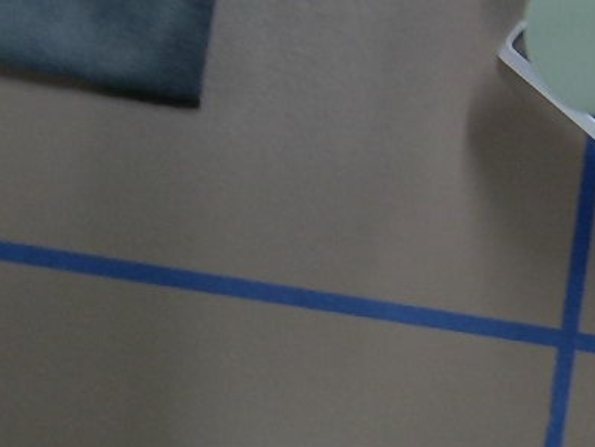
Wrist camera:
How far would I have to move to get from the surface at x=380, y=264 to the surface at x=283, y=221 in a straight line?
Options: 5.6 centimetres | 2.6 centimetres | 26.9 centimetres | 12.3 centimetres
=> 5.6 centimetres
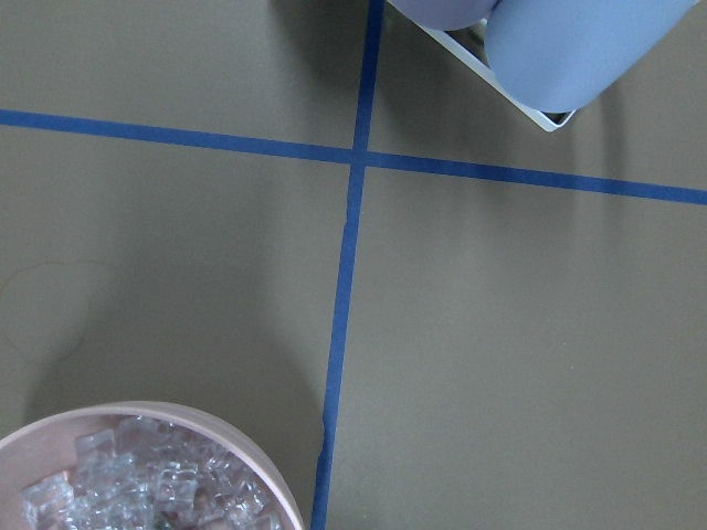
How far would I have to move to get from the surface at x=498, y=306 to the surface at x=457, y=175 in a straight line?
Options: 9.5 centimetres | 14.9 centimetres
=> 9.5 centimetres
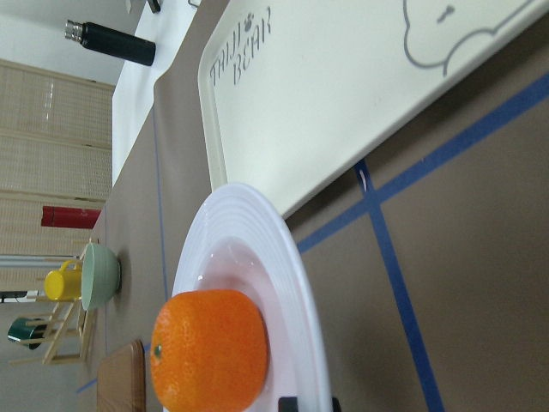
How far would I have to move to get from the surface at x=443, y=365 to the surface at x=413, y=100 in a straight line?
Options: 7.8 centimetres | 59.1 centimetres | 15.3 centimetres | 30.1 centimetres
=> 15.3 centimetres
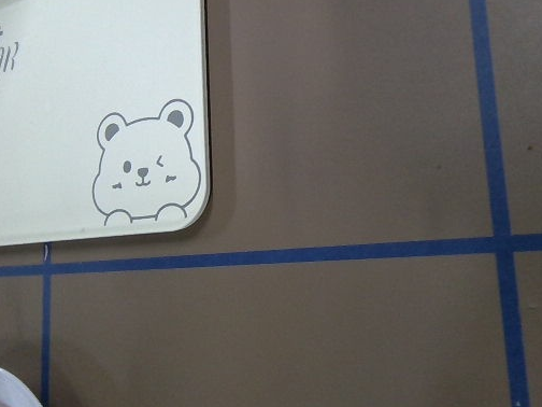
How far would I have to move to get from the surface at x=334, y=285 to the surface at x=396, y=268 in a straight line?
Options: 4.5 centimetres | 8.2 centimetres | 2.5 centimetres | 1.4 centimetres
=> 4.5 centimetres
